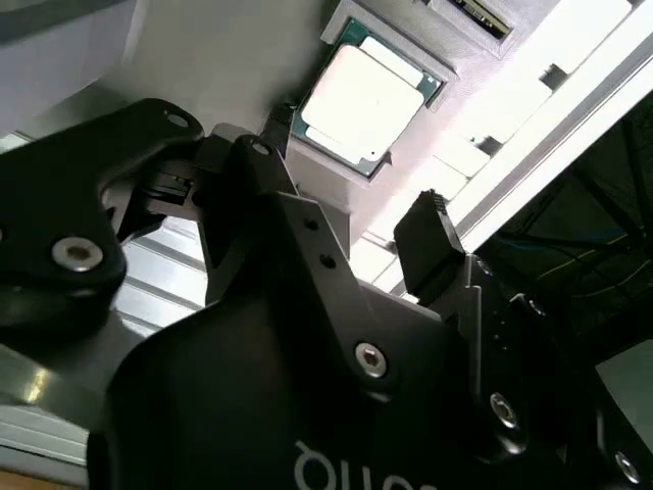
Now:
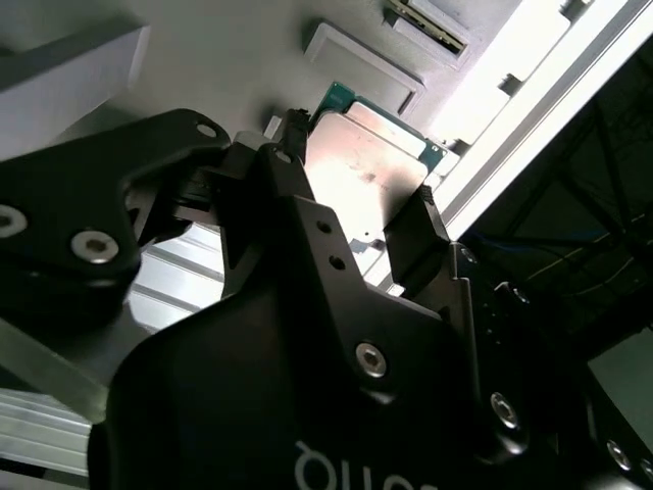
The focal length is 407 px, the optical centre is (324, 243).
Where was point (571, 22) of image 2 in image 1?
[633, 6]
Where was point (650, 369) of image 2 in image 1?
out of view
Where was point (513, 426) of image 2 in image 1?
on the gripper
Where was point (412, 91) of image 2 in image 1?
[444, 81]
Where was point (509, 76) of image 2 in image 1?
[553, 67]
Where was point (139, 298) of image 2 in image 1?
[135, 293]
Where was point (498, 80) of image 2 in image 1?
[540, 71]
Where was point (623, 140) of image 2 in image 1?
[648, 139]
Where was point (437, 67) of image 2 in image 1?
[474, 54]
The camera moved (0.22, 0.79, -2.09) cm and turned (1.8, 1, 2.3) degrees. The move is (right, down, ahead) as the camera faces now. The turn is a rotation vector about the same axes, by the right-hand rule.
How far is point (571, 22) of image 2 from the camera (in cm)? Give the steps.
Same point in image 1: (633, 6)
Lens distortion: small
Corrected for the turn = (633, 6) rotated by (-1.8, -1, -2.3) degrees = (607, 14)
Shift in x = 607 − 571 = 36 px
Pixels from centre = 607 − 324 = 283 px
Depth = (focal length × move right − pixels from centre × move ahead) / shift = (407 × 0.22 − 283 × (-2.09)) / 36 = (89.54 − (-591.47)) / 36 = 681.01 / 36 = 18.9 cm
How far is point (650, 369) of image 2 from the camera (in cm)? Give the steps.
Same point in image 1: out of view, so can't triangulate
Depth ≈ 100.9 cm
